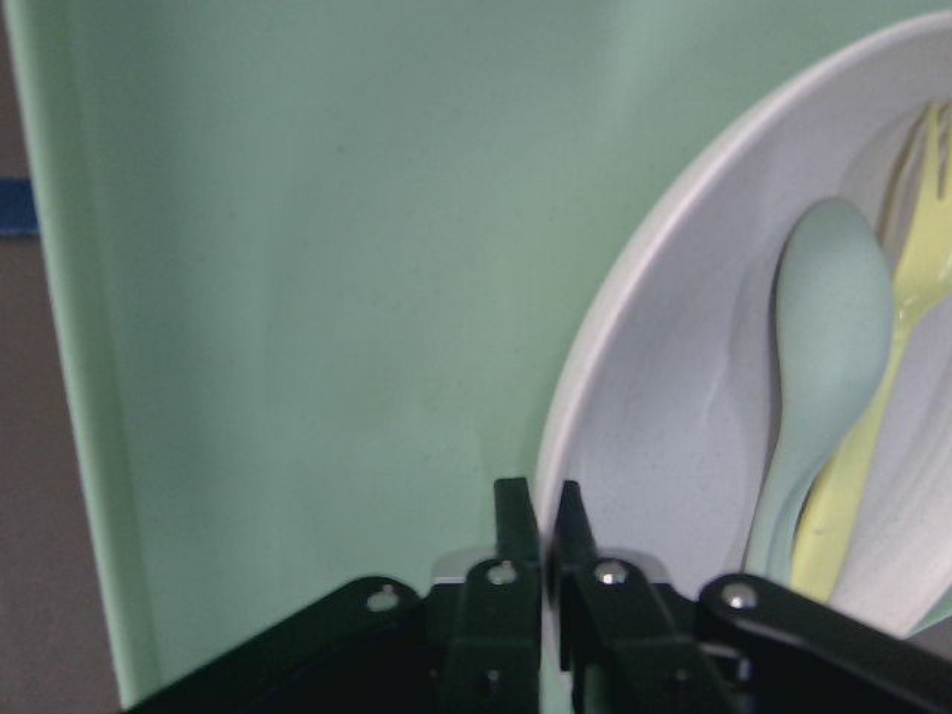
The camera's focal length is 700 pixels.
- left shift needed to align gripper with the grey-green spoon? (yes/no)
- No.
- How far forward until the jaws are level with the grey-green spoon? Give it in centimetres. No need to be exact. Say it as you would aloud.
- Three centimetres.
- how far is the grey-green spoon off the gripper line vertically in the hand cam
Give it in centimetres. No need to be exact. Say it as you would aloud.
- Up five centimetres.
